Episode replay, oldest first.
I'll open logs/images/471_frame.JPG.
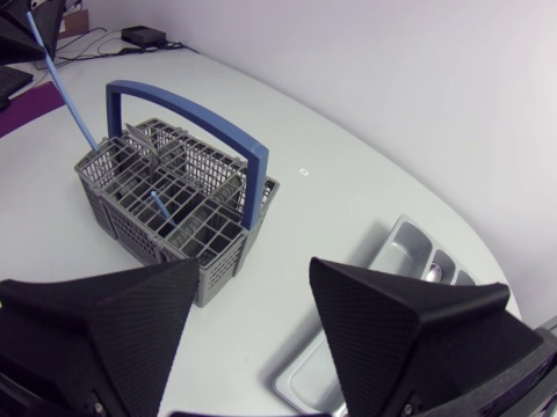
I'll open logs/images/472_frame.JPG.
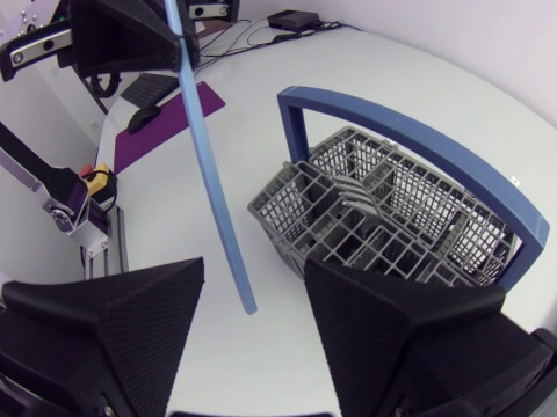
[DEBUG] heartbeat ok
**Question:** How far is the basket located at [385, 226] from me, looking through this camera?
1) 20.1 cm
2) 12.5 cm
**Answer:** 1

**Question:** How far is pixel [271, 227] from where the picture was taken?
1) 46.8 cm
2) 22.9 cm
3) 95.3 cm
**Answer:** 2

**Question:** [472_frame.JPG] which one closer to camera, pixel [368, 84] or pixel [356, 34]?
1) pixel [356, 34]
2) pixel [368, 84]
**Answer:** 2

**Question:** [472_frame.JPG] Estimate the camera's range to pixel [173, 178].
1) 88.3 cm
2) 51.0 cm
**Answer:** 2

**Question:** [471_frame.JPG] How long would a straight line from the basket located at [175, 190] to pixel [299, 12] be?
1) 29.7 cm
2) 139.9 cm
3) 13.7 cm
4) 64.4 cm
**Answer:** 4

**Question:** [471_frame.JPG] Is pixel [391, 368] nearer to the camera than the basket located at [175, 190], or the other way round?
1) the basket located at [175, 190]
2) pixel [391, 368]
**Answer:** 2

